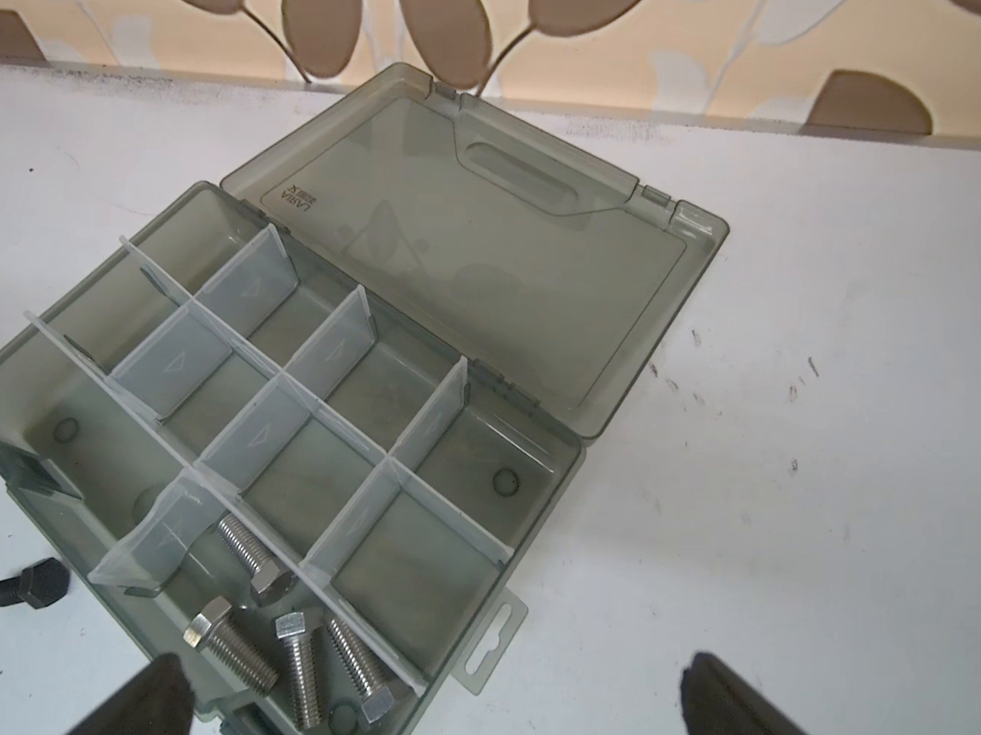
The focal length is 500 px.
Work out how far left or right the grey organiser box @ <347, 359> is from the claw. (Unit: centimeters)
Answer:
From here, 5.2 centimeters to the left.
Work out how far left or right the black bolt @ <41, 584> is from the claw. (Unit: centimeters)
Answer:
From here, 20.8 centimeters to the left.
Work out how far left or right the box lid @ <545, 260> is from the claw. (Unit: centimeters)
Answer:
From here, 8.0 centimeters to the right.
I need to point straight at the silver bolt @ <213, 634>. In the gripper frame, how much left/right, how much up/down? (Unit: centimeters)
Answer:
Move 10.8 centimeters to the left and 12.2 centimeters down.
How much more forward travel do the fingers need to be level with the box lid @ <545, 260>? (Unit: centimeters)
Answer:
I'd say 29.1 centimeters.
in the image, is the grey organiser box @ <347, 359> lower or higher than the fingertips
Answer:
In the image, the grey organiser box @ <347, 359> appears higher than the fingertips.
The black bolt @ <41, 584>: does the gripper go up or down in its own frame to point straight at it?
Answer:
In the tool frame, pointing straight at the black bolt @ <41, 584> requires the gripper to move down.
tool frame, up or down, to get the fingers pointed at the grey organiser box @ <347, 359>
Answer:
The gripper should go down.
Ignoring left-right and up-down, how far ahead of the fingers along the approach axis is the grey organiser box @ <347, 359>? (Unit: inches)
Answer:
Approx. 8.9 inches.
